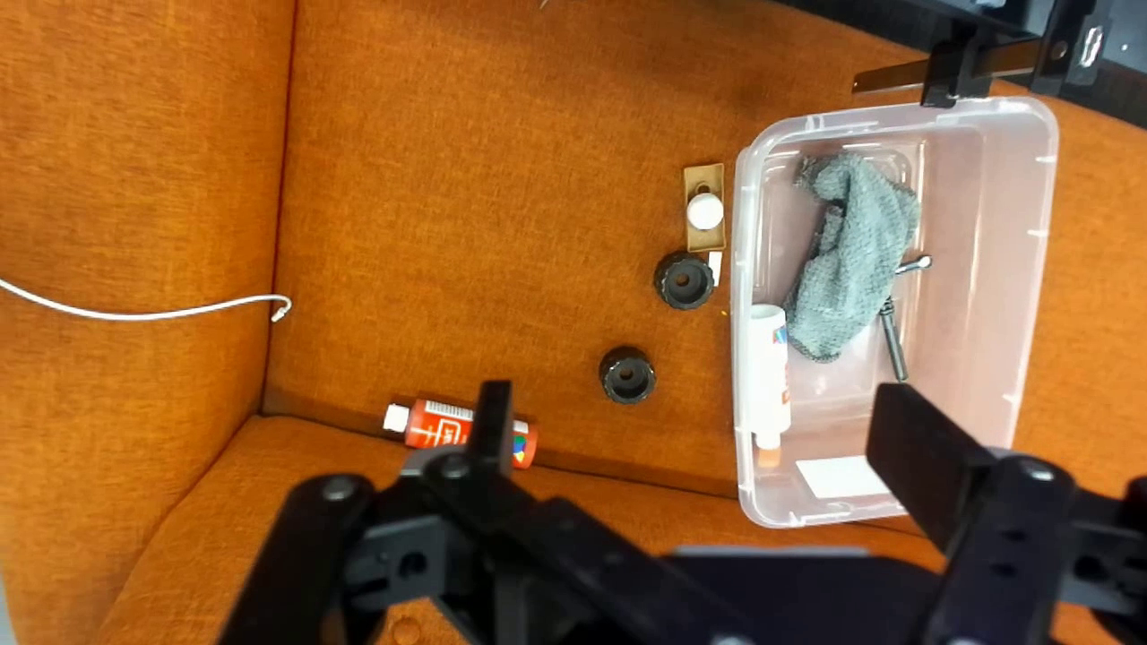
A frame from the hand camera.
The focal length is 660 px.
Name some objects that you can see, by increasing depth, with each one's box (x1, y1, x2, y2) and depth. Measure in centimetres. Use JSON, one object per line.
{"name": "clear plastic bin", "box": [731, 98, 1058, 528], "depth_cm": 61.9}
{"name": "gray cloth", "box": [783, 153, 920, 362], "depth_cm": 64.6}
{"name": "white bottle", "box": [746, 305, 792, 450], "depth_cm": 68.4}
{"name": "brass plate with white knob", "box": [683, 163, 726, 253], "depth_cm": 68.5}
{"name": "black round knob", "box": [654, 252, 714, 310], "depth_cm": 71.4}
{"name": "red bottle", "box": [383, 400, 538, 469], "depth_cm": 73.8}
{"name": "black round knob", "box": [599, 346, 656, 405], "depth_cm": 75.0}

